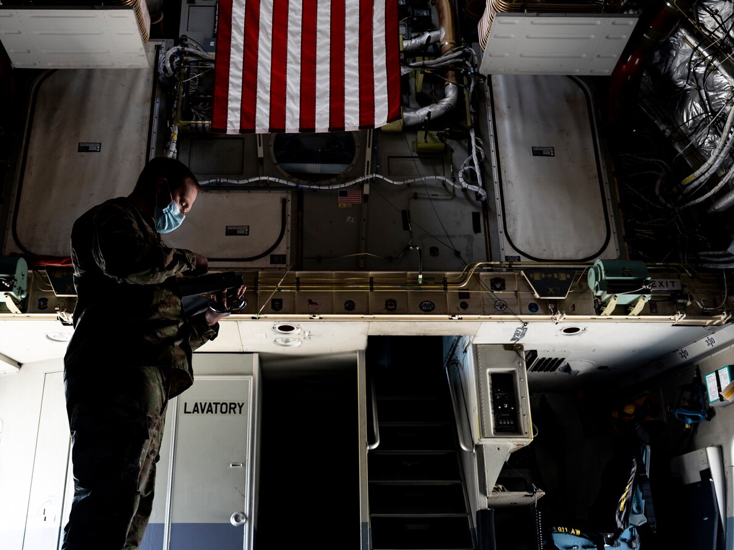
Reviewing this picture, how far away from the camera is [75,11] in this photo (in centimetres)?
622

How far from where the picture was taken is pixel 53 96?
7.20m

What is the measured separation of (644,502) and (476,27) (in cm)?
495

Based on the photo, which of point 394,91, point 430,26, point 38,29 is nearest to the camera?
point 394,91

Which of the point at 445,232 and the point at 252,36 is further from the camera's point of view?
the point at 445,232

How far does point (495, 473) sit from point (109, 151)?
15.0 feet

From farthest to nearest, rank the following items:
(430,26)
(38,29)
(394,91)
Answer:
1. (430,26)
2. (38,29)
3. (394,91)

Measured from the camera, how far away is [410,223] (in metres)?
7.00

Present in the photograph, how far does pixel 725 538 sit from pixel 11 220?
6.70m

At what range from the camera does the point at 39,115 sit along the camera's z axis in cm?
709

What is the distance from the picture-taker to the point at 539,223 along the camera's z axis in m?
6.85

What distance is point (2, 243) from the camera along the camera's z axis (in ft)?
21.3

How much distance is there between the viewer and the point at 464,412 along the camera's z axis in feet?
23.4

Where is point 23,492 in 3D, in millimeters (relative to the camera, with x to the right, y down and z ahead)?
(-3077, 1950, 6555)

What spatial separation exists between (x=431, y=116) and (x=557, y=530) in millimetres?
4039

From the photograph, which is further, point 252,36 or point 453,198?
point 453,198

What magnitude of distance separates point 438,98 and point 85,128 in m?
3.44

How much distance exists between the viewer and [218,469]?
644cm

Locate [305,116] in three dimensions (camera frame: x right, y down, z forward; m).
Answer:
(-0.44, -1.13, 5.41)

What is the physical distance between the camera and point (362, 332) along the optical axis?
6.61 meters

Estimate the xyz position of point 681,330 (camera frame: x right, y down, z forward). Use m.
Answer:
(2.70, 0.49, 6.57)

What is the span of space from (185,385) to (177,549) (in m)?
3.71

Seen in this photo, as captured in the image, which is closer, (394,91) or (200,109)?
(394,91)
